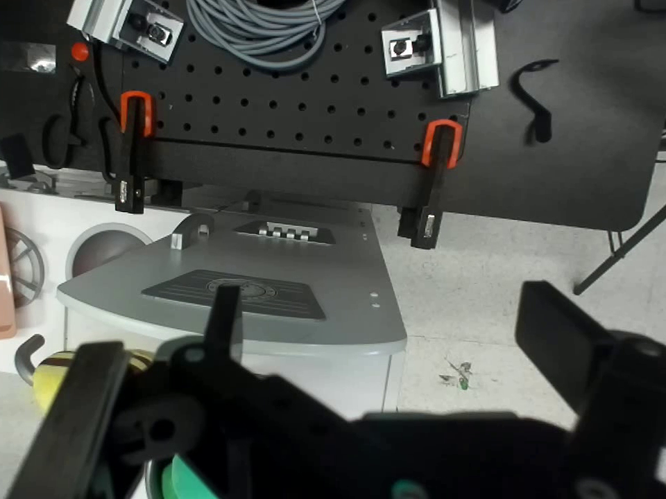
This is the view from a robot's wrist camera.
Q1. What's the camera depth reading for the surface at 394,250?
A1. Approx. 109.9 cm.

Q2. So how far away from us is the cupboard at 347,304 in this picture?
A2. Approx. 39.9 cm.

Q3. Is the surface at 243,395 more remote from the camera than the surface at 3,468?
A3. Nope.

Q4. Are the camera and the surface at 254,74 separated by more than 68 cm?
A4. Nope.

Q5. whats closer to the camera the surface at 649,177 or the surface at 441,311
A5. The surface at 649,177.

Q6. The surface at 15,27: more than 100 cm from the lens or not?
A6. Nope.

